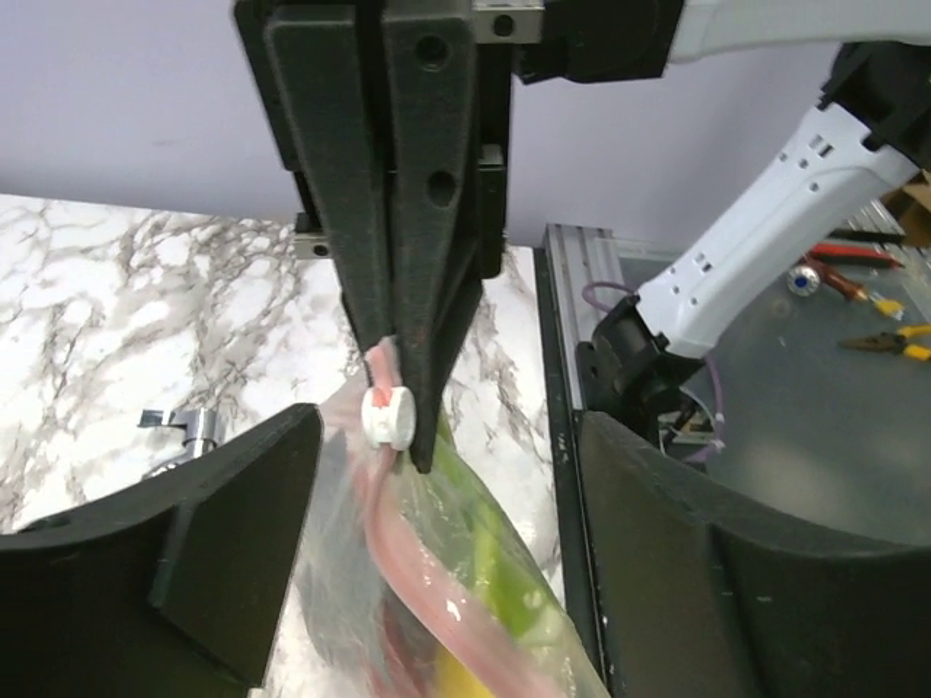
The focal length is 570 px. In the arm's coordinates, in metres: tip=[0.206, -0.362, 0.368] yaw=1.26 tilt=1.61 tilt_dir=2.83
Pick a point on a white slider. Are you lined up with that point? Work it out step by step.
White slider: at (389, 425)
Going straight down, the gripper lands at: (436, 499)
Gap right in the picture ≈ -0.015 m
Gap up in the picture ≈ 0.002 m
Picture right, in the arm's axes = (cos(yaw), sin(yaw)) = (cos(1.26), sin(1.26)) = (0.306, 0.952)
Picture up, in the arm's axes = (-sin(yaw), cos(yaw)) = (-0.952, 0.306)
Move = gap right * picture right + gap up * picture up = -0.015 * (0.306, 0.952) + 0.002 * (-0.952, 0.306) = (-0.006, -0.014) m
Target = tip + move = (0.206, -0.362) + (-0.006, -0.014) = (0.200, -0.376) m
Distance to move = sqrt((-0.006)^2 + (-0.014)^2) = 0.015 m
Lined up (within 0.02 m)? 0.015 < 0.02, so yes
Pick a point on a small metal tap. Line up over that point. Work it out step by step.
Small metal tap: at (201, 425)
Going straight down, the gripper lands at: (436, 499)
Gap right in the picture ≈ -0.199 m
Gap up in the picture ≈ 0.204 m
Picture right, in the arm's axes = (cos(yaw), sin(yaw)) = (cos(1.26), sin(1.26)) = (0.306, 0.952)
Picture up, in the arm's axes = (-sin(yaw), cos(yaw)) = (-0.952, 0.306)
Move = gap right * picture right + gap up * picture up = -0.199 * (0.306, 0.952) + 0.204 * (-0.952, 0.306) = (-0.255, -0.127) m
Target = tip + move = (0.206, -0.362) + (-0.255, -0.127) = (-0.049, -0.489) m
Distance to move = sqrt((-0.255)^2 + (-0.127)^2) = 0.285 m
Already lined up (within 0.02 m)? 0.285 >= 0.02, so no
